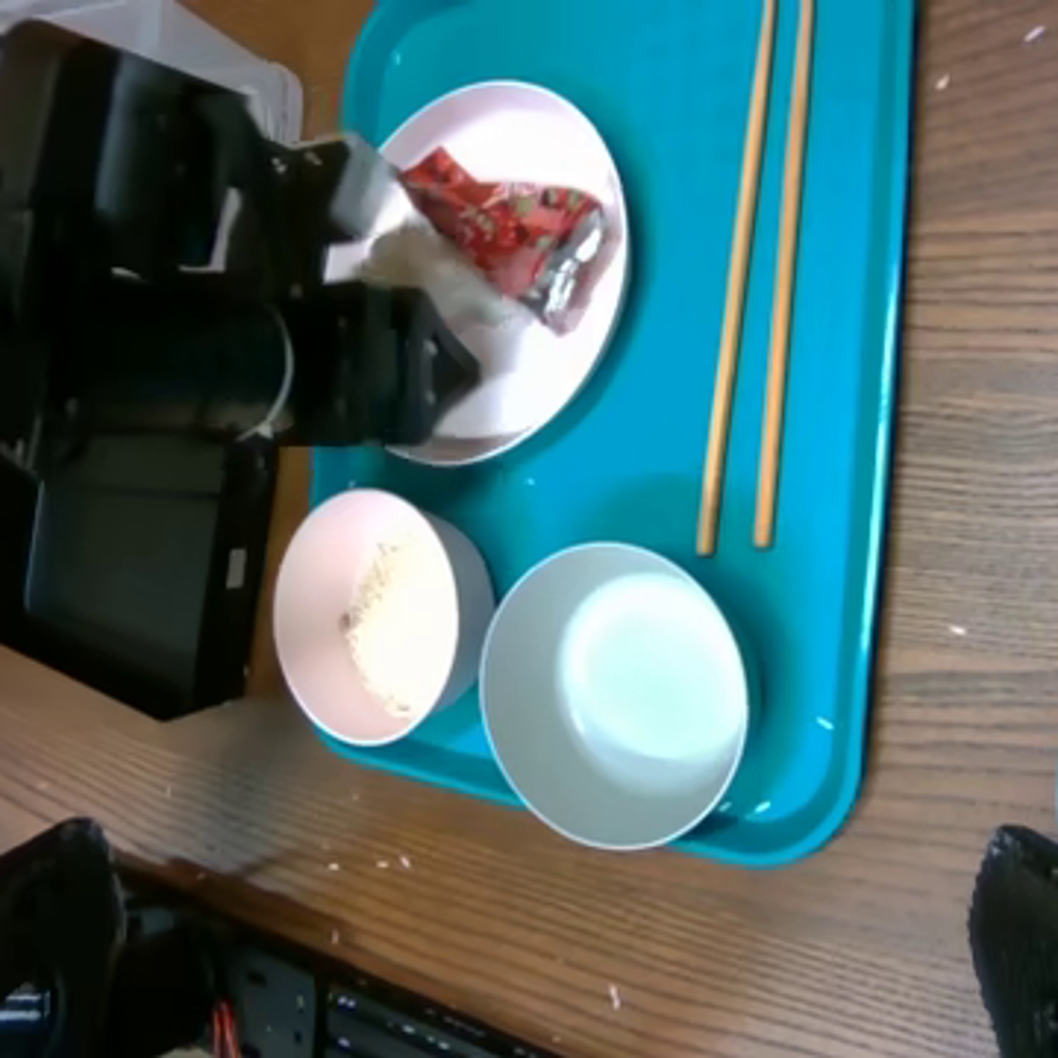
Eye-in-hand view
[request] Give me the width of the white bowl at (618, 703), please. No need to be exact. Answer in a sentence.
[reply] Edge to edge, the white bowl at (618, 703) spans 11 centimetres.
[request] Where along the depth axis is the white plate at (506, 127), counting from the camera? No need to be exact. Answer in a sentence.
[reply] Along the camera's viewing axis, the white plate at (506, 127) is 46 centimetres out.
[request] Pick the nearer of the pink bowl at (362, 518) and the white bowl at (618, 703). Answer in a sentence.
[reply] Between the pink bowl at (362, 518) and the white bowl at (618, 703), the one that comes first in depth is the white bowl.
